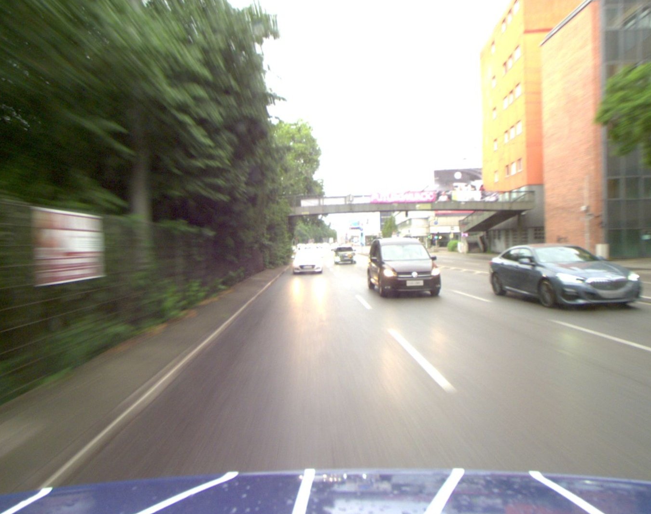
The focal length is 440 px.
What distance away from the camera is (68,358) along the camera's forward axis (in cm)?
506

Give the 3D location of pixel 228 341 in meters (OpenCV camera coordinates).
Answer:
(-1.79, 1.54, 7.97)

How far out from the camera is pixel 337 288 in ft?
56.7

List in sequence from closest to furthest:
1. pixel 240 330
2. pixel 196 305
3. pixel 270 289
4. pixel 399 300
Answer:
pixel 240 330, pixel 196 305, pixel 399 300, pixel 270 289

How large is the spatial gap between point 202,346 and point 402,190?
34.9 m

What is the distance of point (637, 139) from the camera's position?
20.7 metres

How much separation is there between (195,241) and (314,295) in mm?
5248

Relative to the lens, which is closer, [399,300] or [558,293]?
[558,293]

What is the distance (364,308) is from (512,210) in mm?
37448

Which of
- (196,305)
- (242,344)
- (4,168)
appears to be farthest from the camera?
(196,305)

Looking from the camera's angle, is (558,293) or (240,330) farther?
(558,293)

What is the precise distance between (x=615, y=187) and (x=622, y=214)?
4113 mm

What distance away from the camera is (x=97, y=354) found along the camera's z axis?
5741 mm

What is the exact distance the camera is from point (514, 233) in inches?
1990

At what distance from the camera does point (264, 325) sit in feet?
31.2

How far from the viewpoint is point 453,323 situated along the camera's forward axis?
907 centimetres

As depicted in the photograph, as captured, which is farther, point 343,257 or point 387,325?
point 343,257

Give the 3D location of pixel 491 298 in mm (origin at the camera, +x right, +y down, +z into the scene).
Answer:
(4782, 1187, 12910)

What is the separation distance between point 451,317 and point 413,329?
1506 mm

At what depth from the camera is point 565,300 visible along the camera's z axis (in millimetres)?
10457

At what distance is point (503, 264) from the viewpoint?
12114 millimetres

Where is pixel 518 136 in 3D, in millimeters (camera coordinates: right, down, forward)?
(20643, -12953, 47809)

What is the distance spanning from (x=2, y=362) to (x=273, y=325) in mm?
4849
